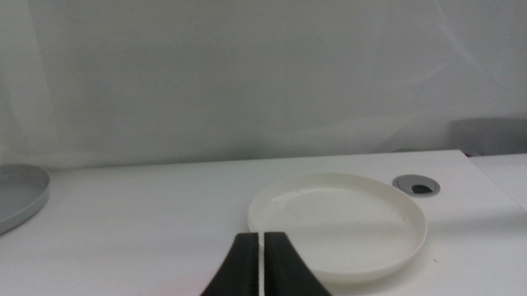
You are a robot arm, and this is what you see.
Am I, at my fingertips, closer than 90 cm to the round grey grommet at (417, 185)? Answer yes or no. Yes
